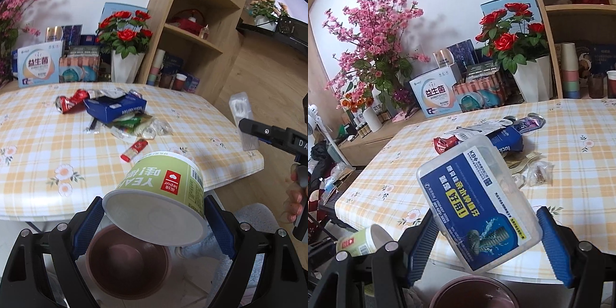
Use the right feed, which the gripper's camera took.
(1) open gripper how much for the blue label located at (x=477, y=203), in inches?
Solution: 1.5
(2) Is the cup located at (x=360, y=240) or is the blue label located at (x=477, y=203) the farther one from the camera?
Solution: cup
